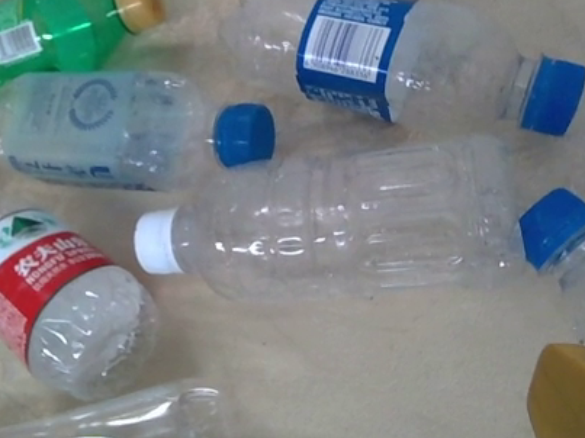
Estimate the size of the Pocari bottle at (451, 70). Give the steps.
Physical span ≈ 15.2 cm
Edge pixels: (231, 16), (578, 102)
Apparent span = √((578 - 231)² + (102 - 16)²) = 357 px
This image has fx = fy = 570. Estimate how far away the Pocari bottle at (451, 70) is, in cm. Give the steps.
Distance = focal length · physical span / apparent span = 570 · 15.2 / 357 = 24.3 cm
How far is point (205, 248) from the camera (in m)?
0.243
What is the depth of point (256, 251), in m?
0.231
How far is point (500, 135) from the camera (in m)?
0.258
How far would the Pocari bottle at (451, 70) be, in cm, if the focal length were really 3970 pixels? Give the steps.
Distance = focal length · physical span / apparent span = 3970 · 15.2 / 357 = 169.0 cm
